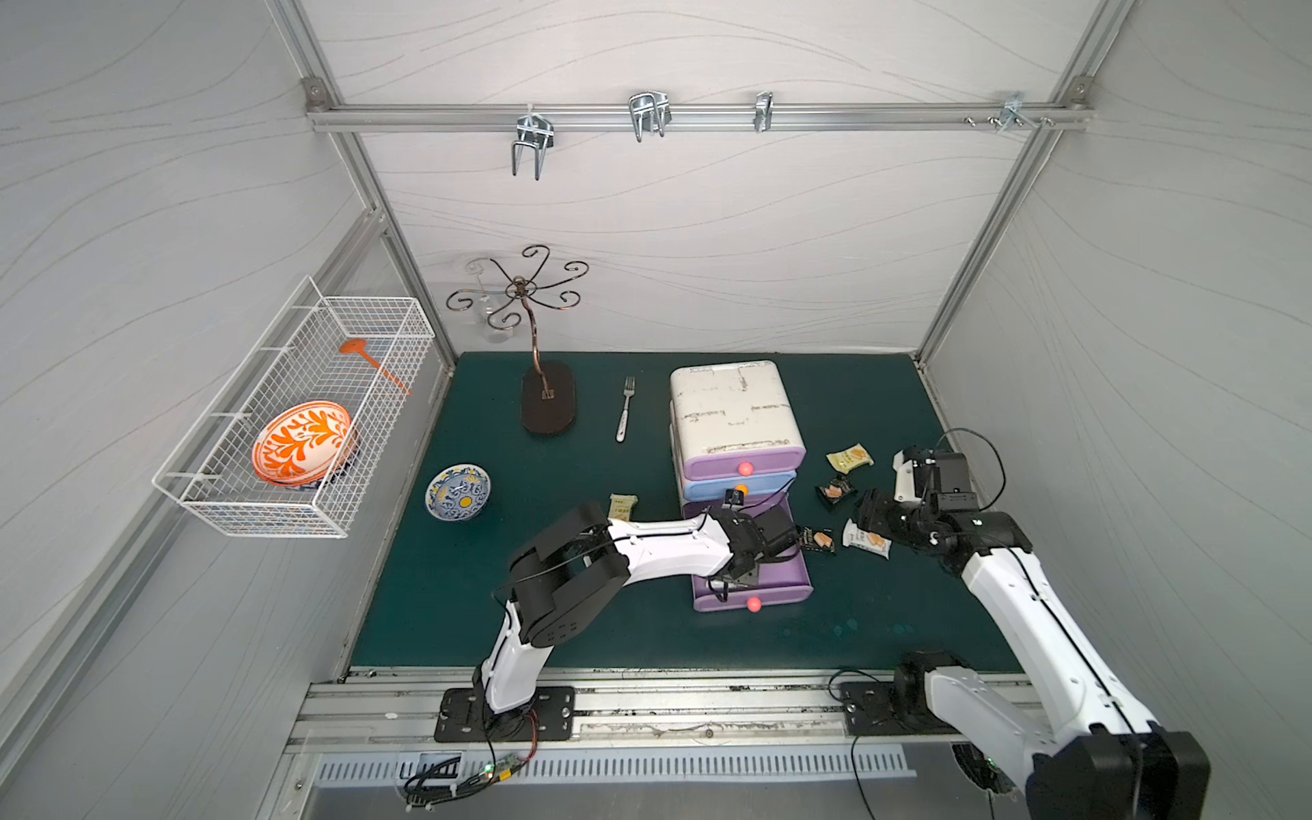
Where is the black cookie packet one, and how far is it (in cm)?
(829, 496), 98.0 cm
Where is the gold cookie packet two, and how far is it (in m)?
(845, 461), 1.029 m
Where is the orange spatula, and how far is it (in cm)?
(352, 346), 78.9 cm
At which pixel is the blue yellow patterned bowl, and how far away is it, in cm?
(458, 492), 97.6 cm
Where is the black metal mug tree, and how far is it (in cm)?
(547, 394), 113.2 cm
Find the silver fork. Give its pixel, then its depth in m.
(629, 388), 1.171 m
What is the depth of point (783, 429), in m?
0.834
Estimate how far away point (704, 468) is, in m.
0.801
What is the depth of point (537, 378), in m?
1.078
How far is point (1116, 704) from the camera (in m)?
0.414
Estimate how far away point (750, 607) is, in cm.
81.3
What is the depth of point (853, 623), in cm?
84.1
